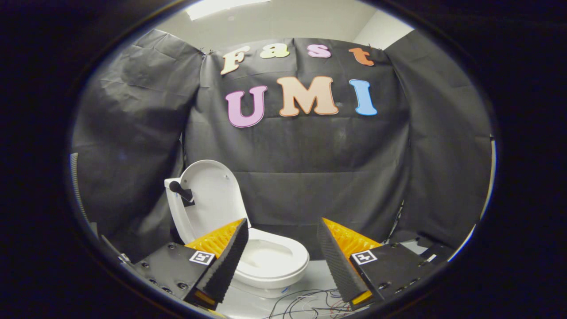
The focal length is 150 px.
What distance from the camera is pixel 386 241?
2.547ft

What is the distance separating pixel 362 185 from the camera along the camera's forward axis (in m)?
0.759

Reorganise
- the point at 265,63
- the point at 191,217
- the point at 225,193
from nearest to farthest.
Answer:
the point at 191,217 < the point at 225,193 < the point at 265,63

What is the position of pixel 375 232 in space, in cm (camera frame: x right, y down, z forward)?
(61.1, 53.4, 77.0)

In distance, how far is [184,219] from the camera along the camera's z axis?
0.407 meters

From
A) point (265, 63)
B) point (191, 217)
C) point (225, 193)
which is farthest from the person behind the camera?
point (265, 63)

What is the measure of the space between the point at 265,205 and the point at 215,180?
0.370 meters

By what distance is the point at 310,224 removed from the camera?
81.9cm

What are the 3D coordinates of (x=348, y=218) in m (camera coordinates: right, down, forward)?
(0.379, 0.378, 0.786)

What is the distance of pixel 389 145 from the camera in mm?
708

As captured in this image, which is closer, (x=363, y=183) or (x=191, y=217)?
(x=191, y=217)

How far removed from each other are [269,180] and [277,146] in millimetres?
223

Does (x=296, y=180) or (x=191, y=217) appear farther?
(x=296, y=180)

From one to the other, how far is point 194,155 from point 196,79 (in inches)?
27.39

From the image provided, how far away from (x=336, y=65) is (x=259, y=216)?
47.61 inches

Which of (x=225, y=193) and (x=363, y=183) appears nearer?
(x=225, y=193)

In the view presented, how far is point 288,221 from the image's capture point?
832 mm

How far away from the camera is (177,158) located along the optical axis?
787 millimetres

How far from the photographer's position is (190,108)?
0.810 m

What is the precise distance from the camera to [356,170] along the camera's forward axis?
758mm

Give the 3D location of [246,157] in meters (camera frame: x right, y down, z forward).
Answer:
(-0.244, -0.051, 0.843)

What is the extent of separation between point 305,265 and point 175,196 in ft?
1.811

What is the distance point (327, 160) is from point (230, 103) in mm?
745
